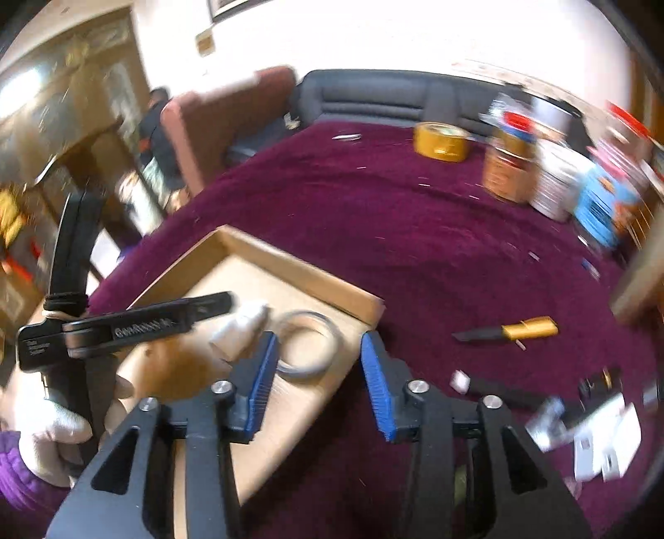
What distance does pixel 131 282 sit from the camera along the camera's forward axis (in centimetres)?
28.8

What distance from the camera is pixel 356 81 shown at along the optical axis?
111.6 centimetres

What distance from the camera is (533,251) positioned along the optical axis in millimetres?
237

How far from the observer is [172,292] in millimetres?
251

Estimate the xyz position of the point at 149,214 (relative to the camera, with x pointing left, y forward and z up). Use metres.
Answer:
(1.067, 1.335, 0.370)

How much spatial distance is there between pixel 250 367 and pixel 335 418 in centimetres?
10.8

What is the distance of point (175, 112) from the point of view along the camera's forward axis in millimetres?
897

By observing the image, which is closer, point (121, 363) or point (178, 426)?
point (178, 426)

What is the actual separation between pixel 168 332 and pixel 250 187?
1.077ft

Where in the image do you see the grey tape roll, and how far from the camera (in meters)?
(309, 346), 0.203 meters

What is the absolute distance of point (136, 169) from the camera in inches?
27.42

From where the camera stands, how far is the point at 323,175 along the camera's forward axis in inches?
15.64

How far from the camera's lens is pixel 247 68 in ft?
4.837

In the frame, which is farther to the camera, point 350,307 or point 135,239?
point 135,239

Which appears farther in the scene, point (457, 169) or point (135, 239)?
point (135, 239)

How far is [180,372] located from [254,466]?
0.108m

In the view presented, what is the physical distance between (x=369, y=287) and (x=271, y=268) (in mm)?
98

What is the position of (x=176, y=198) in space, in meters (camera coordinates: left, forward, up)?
(0.865, 1.353, 0.455)
